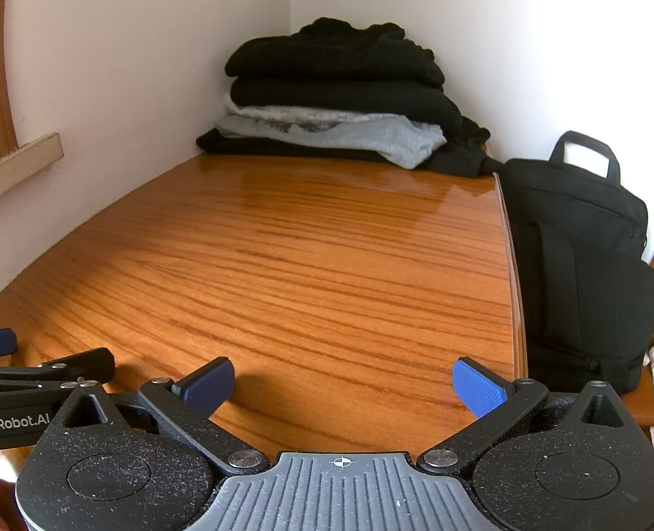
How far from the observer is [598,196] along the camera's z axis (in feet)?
1.67

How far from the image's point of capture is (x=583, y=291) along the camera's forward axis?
1.398 feet

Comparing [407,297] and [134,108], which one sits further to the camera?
[134,108]

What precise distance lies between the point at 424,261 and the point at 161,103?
1.286ft

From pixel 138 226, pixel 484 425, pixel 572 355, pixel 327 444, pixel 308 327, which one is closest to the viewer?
pixel 484 425

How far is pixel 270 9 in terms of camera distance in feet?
1.71

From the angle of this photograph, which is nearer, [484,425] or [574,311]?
[484,425]

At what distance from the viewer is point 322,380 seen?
6.31 inches

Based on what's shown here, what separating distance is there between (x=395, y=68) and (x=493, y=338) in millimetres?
372

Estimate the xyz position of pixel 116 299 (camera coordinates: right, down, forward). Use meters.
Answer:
(-0.155, 0.023, 0.213)

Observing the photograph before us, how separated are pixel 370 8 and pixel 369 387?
682 millimetres

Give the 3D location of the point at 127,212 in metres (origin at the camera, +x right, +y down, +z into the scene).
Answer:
(-0.227, -0.062, 0.334)

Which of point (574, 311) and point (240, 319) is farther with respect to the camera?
point (574, 311)

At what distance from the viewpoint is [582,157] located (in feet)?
1.73

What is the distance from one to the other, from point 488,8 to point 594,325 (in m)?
0.59

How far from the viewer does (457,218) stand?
0.29 meters

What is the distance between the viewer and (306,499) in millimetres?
47

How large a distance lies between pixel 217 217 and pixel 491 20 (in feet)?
1.97

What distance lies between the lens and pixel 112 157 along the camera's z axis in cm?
33.1

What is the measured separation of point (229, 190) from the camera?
13.99 inches

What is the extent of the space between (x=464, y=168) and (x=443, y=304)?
243mm

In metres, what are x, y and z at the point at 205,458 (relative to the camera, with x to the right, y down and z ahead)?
(-0.026, 0.040, 0.060)

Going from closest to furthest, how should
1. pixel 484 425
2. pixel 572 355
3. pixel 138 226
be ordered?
pixel 484 425 < pixel 138 226 < pixel 572 355
